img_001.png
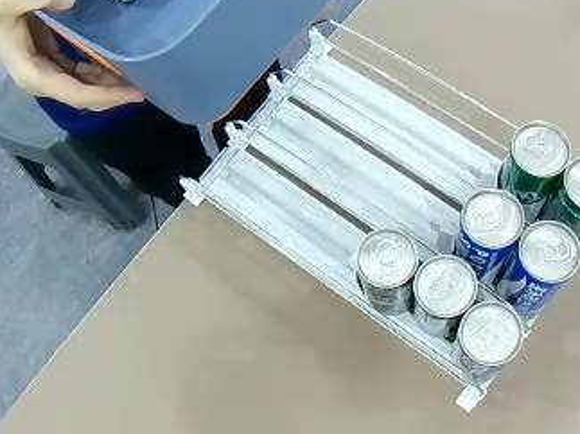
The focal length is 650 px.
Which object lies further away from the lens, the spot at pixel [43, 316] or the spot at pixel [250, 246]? The spot at pixel [43, 316]
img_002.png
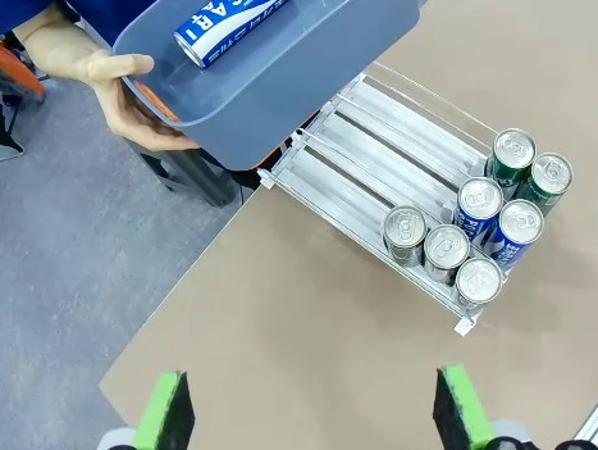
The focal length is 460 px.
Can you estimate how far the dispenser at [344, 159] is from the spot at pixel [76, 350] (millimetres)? Around 1528 millimeters
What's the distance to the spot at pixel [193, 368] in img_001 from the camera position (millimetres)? Around 646 millimeters
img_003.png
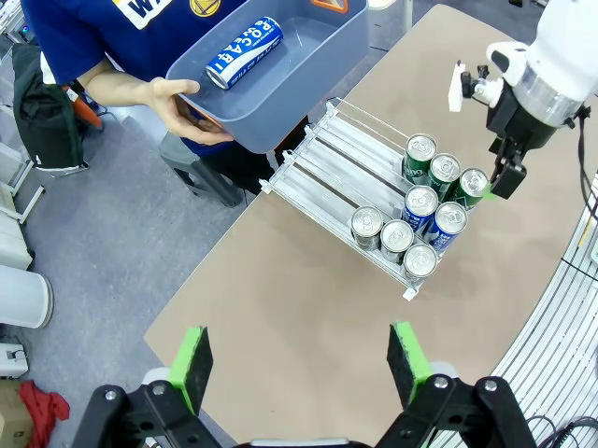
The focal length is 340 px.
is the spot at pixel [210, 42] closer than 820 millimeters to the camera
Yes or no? Yes
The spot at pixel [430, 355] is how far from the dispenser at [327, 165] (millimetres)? Around 430 millimeters
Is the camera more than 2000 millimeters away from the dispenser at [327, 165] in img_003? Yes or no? No
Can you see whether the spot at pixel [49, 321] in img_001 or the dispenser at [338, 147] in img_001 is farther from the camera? The spot at pixel [49, 321] in img_001
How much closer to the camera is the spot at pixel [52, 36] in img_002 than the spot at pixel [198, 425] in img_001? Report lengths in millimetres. 115 millimeters
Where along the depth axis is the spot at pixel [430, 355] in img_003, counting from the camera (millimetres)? Around 556 millimeters
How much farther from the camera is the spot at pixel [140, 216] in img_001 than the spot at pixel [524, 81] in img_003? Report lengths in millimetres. 1385 millimeters
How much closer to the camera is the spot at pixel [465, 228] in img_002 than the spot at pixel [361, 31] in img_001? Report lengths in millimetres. 210 millimeters
